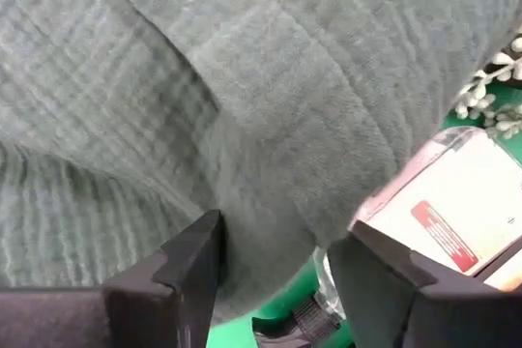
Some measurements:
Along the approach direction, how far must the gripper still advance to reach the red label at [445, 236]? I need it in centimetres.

Looks like 8.3 cm.

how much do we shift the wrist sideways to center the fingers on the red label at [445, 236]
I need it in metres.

Maybe 0.122 m to the right.

